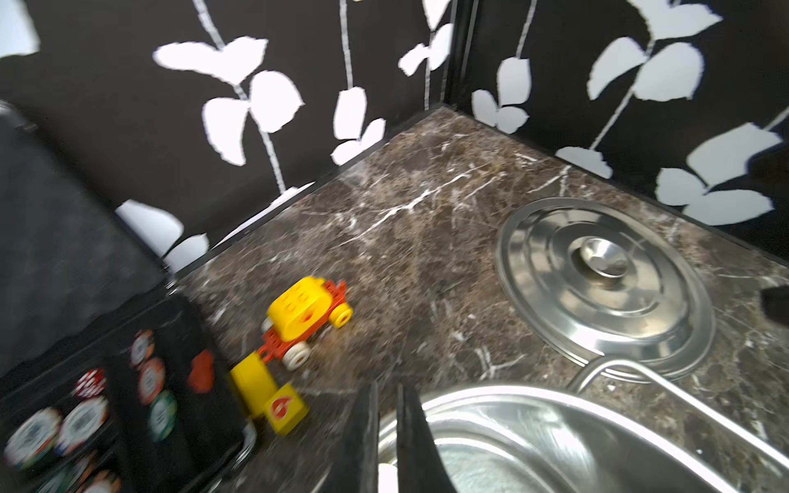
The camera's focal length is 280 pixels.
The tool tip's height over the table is 22.7 cm.
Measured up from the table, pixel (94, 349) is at 3.2 cm.
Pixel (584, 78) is 10.2 cm above the table.
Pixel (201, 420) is 2.1 cm above the table.
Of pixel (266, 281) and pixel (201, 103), pixel (201, 103) is higher.
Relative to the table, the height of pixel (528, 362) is 0.0 cm.
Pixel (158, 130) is 16.0 cm above the table.
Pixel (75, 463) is 1.9 cm above the table.
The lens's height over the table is 33.3 cm.
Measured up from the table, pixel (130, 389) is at 1.8 cm.
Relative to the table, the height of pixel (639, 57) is 15.0 cm.
